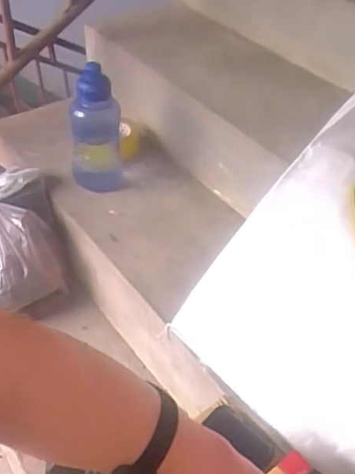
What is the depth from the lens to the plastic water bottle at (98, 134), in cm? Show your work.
Opposite edges: (93, 61), (98, 192)
True size parallel to the image plane ≈ 27.6 cm
Apparent size = sqrt((98 - 93)^2 + (192 - 61)^2) = 131 px
Focal length ≈ 530 px
Distance = focal length * true size / apparent size = 530 * 27.6 / 131 = 111.7 cm
